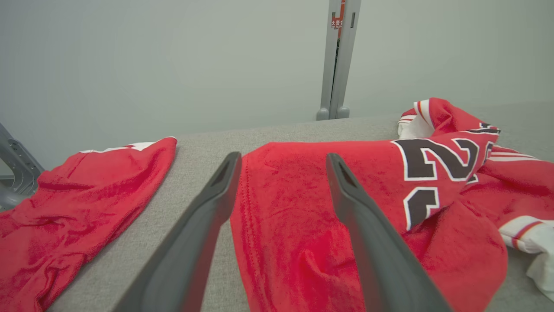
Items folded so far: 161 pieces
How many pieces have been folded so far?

So far, 161 pieces have been folded.

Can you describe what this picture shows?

A gripper's two dark fingers reach over red sports clothing spread on a grey surface, with a pale wall behind.

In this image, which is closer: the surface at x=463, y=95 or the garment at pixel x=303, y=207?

The garment at pixel x=303, y=207 is closer.

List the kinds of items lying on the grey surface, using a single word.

Clothes

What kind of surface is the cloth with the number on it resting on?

It is lying on a grey, speckled surface.

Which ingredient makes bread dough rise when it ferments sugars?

Yeast

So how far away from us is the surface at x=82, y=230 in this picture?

Close to 191 millimetres.

